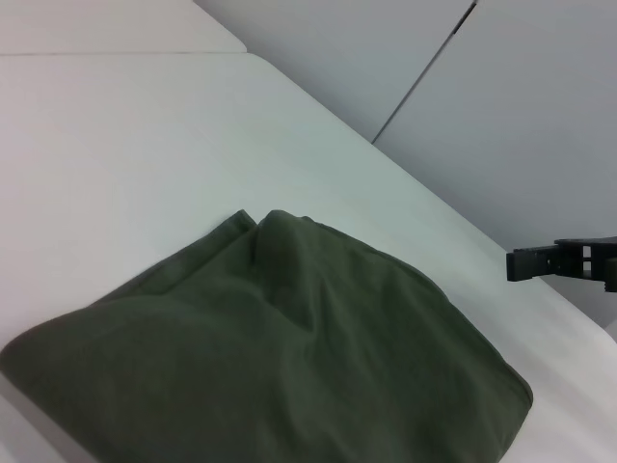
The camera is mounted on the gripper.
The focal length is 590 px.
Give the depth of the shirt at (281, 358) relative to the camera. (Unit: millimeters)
Somewhere near 289 mm.

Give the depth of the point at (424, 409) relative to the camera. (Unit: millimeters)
Somewhere near 331 mm.

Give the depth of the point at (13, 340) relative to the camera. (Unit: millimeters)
Somewhere near 241 mm.

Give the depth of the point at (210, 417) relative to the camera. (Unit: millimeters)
Somewhere near 251 mm.

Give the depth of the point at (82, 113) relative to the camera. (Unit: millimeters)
Somewhere near 437 mm.

